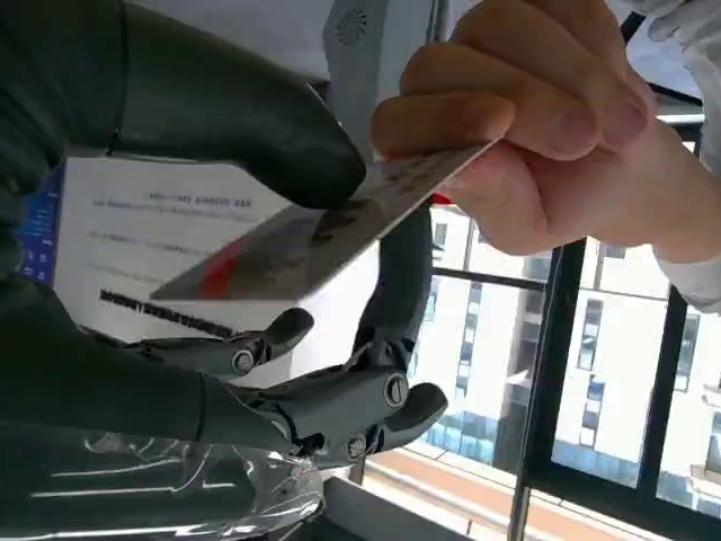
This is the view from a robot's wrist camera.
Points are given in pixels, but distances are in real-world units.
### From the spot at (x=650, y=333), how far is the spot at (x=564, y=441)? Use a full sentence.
distance from the spot at (x=650, y=333) to the spot at (x=564, y=441) is roughly 0.88 m

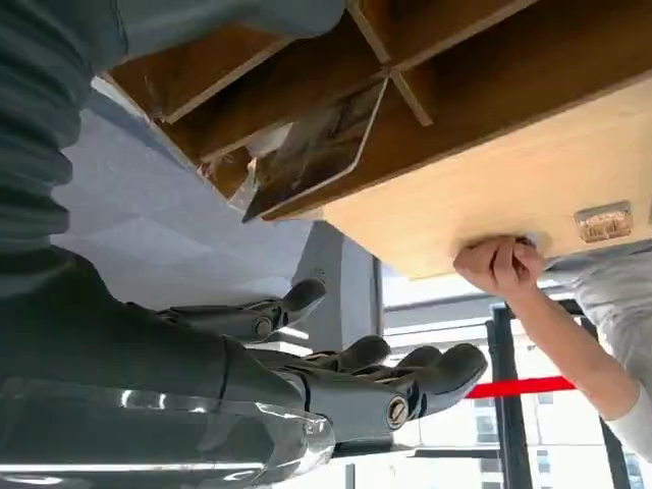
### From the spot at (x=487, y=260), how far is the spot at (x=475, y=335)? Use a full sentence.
distance from the spot at (x=487, y=260) to the spot at (x=475, y=335) is roughly 3.33 m

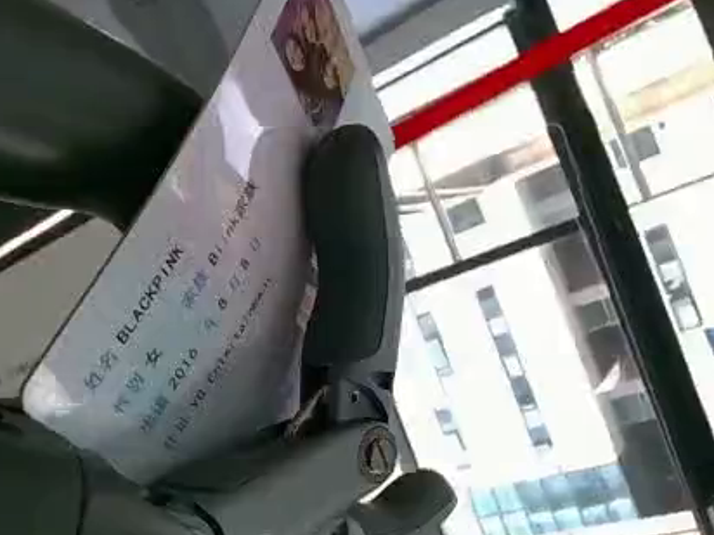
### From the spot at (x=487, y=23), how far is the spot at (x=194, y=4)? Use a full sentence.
distance from the spot at (x=487, y=23) to the spot at (x=194, y=4) is roughly 2.36 m

